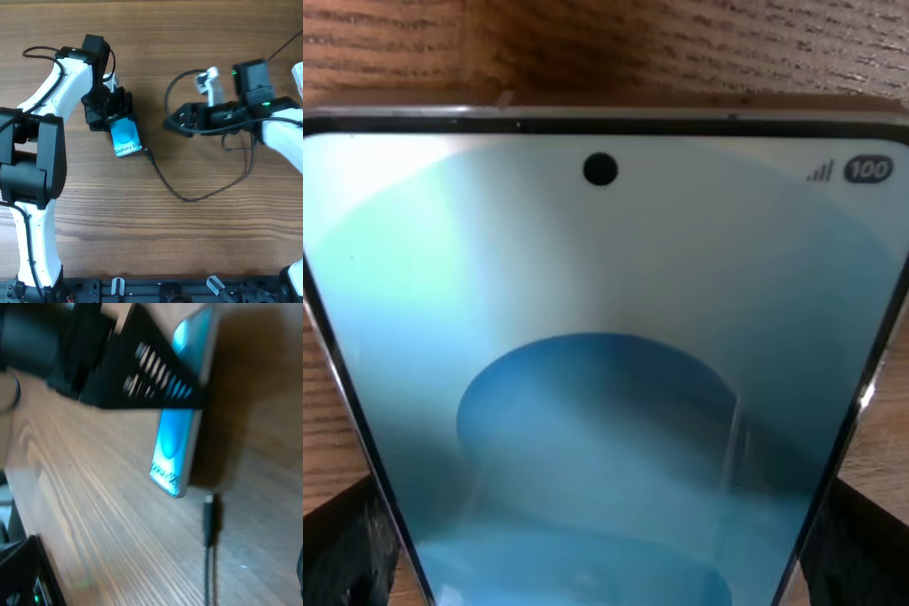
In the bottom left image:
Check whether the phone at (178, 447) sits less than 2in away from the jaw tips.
no

